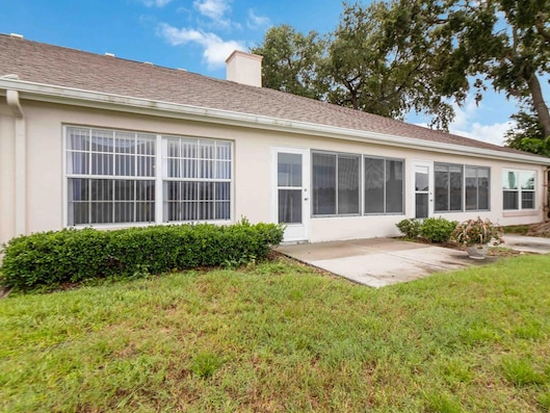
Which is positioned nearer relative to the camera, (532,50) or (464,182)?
(464,182)

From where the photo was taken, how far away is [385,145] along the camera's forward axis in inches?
323

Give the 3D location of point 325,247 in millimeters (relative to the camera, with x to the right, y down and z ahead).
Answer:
(1255, 992, 6863)

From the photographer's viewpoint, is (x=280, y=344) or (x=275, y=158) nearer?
(x=280, y=344)

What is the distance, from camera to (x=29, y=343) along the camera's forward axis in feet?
8.08

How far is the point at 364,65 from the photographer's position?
17864 mm

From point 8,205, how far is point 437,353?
6.19 meters

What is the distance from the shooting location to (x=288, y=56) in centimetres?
1928

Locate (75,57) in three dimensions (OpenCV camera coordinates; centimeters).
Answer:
(-506, -378, 739)

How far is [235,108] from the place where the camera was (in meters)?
6.49

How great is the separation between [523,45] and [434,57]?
3980 millimetres

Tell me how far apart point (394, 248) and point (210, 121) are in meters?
5.16

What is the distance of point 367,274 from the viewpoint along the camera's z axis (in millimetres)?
4684

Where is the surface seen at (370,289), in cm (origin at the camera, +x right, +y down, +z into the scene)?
(133, 115, 388)

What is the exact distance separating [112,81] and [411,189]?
27.6 ft

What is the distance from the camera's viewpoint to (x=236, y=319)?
2933 millimetres

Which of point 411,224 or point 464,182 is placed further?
point 464,182

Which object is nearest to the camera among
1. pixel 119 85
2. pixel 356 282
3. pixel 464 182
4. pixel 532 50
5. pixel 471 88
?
pixel 356 282

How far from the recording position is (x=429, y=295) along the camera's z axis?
142 inches

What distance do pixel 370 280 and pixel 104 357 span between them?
3527 millimetres

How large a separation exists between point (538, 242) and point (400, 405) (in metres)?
9.07

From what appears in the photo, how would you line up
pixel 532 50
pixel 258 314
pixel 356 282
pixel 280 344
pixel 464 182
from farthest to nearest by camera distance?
pixel 532 50 > pixel 464 182 > pixel 356 282 > pixel 258 314 > pixel 280 344

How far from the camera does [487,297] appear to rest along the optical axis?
355 centimetres
